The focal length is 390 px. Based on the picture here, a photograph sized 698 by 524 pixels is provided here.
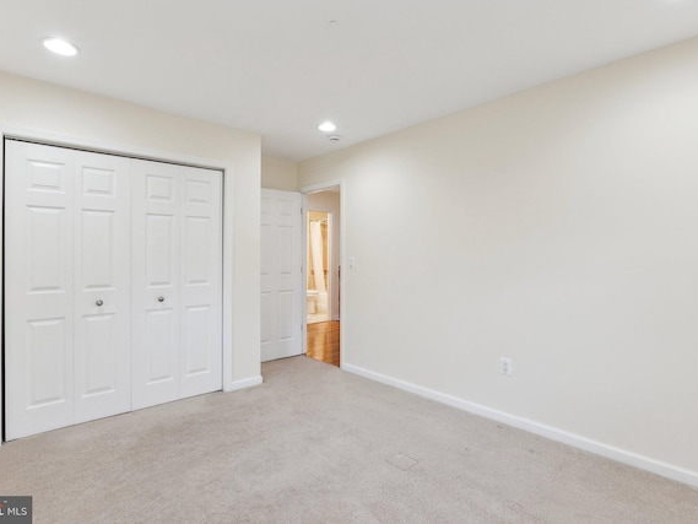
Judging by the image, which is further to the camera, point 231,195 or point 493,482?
point 231,195

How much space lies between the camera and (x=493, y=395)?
305 centimetres

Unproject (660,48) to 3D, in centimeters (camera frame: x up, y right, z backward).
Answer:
(124, 181, -229)

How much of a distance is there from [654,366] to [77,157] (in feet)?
13.5

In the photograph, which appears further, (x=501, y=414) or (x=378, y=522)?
(x=501, y=414)

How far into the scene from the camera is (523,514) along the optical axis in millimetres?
1920

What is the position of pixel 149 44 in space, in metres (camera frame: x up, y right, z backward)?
(1.25, -1.16, -2.19)

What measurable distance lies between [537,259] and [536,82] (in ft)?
4.08

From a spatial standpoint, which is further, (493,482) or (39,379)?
(39,379)

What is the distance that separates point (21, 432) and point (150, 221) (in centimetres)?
172

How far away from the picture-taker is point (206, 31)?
2079mm

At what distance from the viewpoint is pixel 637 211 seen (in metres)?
2.38

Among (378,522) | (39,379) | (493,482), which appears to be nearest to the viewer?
(378,522)

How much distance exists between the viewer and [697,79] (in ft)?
7.21

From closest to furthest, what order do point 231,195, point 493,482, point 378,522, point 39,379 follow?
point 378,522, point 493,482, point 39,379, point 231,195

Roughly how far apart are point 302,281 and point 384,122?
2.31 m

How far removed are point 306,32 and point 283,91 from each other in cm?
77

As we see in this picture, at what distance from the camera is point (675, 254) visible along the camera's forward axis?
2256 millimetres

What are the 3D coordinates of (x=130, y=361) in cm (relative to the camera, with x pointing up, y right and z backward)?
(-81, -177, -308)

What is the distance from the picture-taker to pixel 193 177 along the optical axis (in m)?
3.40

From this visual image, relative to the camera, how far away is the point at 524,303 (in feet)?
9.45

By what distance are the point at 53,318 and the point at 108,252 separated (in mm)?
594

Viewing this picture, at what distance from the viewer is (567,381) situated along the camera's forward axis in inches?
105
